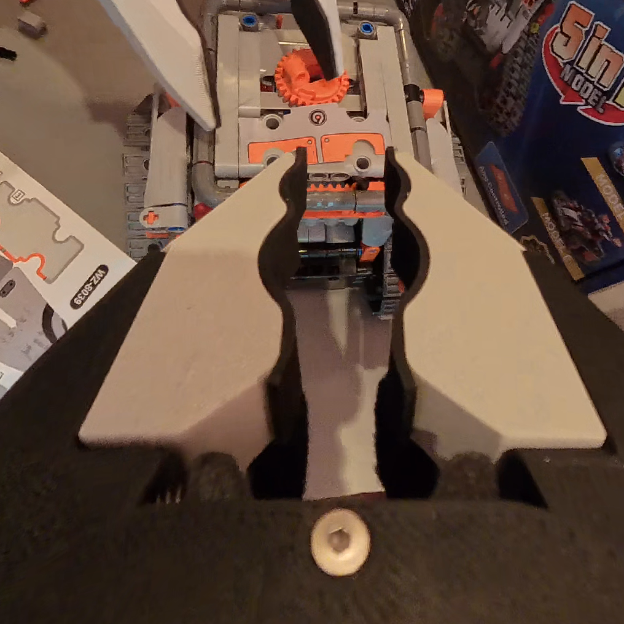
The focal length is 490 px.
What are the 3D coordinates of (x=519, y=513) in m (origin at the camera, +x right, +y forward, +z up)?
(0.022, 0.057, -0.020)

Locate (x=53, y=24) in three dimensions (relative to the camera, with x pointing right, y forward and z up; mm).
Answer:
(-166, 296, 187)

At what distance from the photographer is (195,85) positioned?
14.0cm

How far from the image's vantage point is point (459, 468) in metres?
0.06

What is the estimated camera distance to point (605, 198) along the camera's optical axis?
209 mm

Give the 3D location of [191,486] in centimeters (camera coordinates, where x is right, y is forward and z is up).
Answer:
(-1.4, 6.6, -1.9)

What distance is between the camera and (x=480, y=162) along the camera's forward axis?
0.945 feet

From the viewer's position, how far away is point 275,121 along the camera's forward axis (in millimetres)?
173

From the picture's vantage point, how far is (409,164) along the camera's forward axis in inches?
4.53

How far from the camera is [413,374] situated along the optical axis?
74mm

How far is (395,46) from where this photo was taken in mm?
183

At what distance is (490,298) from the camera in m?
0.08
